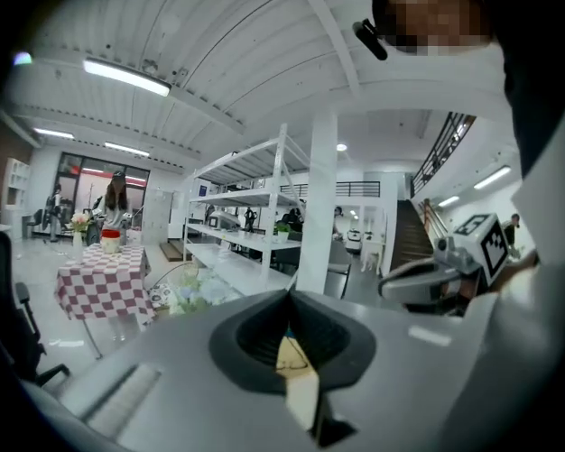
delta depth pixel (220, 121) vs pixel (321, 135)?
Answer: 0.48 m
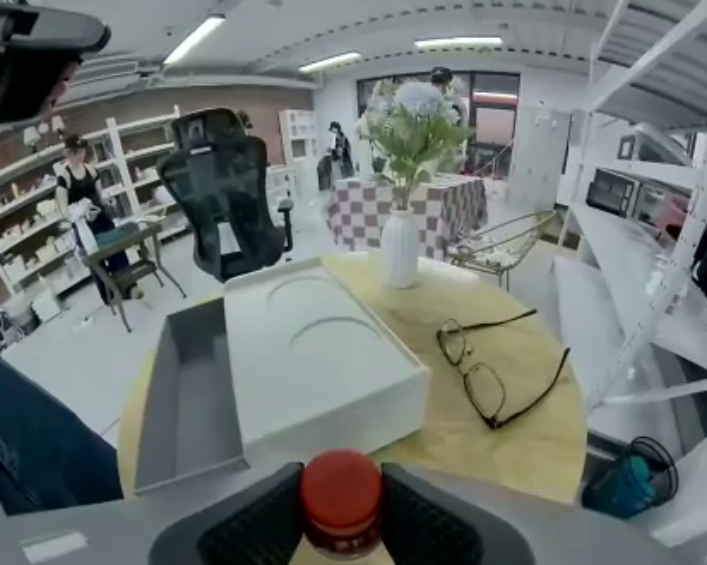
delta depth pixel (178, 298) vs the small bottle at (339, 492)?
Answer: 1.93 m
